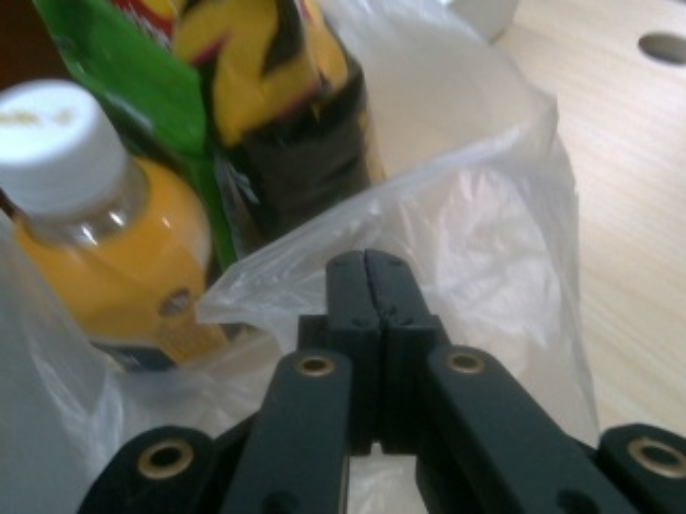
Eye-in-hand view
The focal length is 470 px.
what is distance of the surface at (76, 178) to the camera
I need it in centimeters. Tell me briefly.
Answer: Along the camera's viewing axis, the surface at (76, 178) is 10.6 centimeters out.
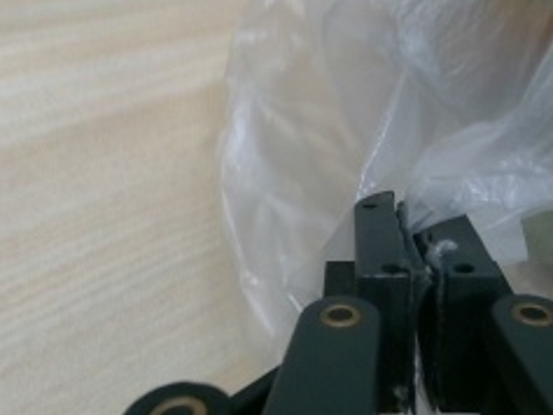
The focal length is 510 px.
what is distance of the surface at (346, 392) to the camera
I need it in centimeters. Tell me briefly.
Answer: Along the camera's viewing axis, the surface at (346, 392) is 5.6 centimeters out.
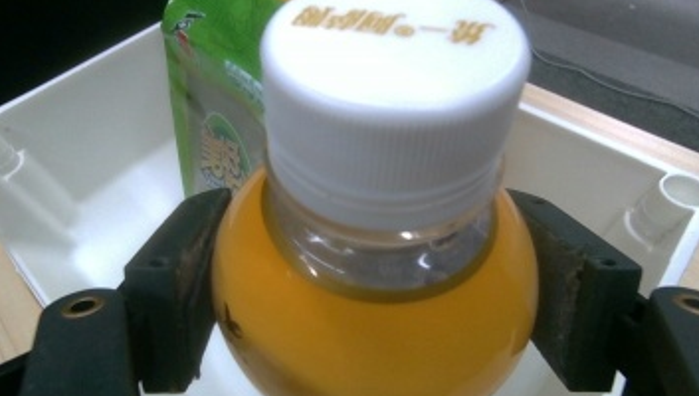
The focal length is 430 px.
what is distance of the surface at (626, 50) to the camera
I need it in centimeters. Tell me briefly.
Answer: Along the camera's viewing axis, the surface at (626, 50) is 143.5 centimeters out.
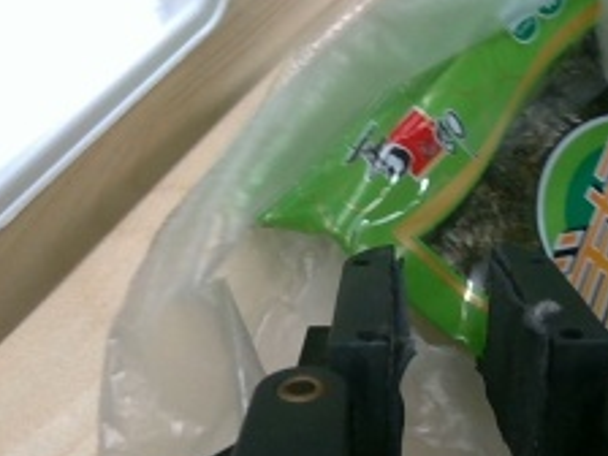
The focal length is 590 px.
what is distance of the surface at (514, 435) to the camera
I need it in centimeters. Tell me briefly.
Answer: Along the camera's viewing axis, the surface at (514, 435) is 8.0 centimeters out.
